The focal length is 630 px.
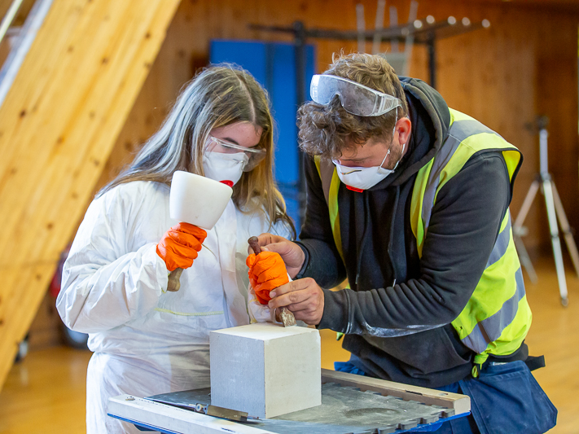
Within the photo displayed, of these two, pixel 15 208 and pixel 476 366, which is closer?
pixel 476 366

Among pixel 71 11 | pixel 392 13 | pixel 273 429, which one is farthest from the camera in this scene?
pixel 392 13

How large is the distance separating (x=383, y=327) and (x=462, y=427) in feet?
1.07

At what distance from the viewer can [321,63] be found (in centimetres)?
575

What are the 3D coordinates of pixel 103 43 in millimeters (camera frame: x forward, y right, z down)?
(2785, -826, -772)

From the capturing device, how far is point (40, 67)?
265cm

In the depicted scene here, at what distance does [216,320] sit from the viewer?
157 centimetres

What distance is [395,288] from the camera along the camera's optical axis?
55.3 inches

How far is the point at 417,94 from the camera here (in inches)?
56.5

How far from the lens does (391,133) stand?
1.38 meters

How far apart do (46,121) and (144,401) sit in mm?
1837

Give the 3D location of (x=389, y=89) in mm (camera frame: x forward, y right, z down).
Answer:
(1365, 216, -276)

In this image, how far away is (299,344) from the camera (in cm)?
123

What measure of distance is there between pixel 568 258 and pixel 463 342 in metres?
6.66

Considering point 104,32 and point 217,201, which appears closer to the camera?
point 217,201

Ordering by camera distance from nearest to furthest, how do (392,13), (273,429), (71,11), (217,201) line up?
(273,429) < (217,201) < (71,11) < (392,13)

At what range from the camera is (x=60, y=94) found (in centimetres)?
272

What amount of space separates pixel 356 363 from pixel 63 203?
1.79m

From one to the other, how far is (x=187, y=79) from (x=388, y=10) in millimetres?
2534

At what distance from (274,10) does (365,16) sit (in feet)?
3.70

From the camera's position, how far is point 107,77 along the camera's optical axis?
2.84m

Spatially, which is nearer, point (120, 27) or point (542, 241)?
point (120, 27)

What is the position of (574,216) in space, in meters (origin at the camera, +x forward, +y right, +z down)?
(8.09, 3.63, -0.01)
